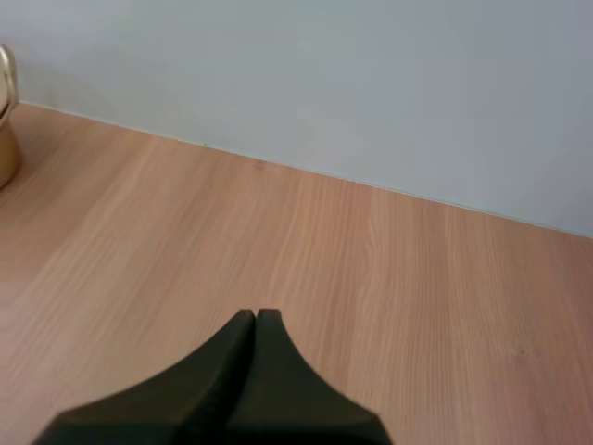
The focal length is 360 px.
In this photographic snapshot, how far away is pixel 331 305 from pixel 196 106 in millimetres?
254

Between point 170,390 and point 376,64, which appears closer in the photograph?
point 170,390

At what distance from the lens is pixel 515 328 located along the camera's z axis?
0.319 metres

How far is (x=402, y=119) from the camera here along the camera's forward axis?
34.7 cm

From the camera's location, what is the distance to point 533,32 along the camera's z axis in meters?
0.274

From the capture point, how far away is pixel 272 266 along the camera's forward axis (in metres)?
0.331

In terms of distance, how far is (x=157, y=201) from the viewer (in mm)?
363

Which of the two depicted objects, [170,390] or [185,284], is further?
[185,284]

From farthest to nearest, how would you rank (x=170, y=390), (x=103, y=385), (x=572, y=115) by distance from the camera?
(x=572, y=115)
(x=103, y=385)
(x=170, y=390)

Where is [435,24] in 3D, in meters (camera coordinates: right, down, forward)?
(0.108, -0.159, 0.280)

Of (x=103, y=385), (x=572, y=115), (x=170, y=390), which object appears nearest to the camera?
(x=170, y=390)

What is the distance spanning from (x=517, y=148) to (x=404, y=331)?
208mm

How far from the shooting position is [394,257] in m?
0.355

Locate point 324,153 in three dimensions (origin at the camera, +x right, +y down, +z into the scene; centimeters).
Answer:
(2.9, -8.1, 39.8)

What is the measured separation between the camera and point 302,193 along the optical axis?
1.303ft

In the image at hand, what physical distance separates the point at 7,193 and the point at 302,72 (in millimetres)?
307

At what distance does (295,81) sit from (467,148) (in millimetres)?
183

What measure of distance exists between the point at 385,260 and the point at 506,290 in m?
0.120

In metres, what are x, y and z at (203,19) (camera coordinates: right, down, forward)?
(-0.085, -0.184, 0.316)

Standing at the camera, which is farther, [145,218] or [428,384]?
[145,218]

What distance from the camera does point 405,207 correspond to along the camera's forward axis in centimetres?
40.2

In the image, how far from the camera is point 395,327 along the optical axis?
30.6 cm

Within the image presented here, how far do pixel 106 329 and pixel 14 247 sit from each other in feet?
0.400
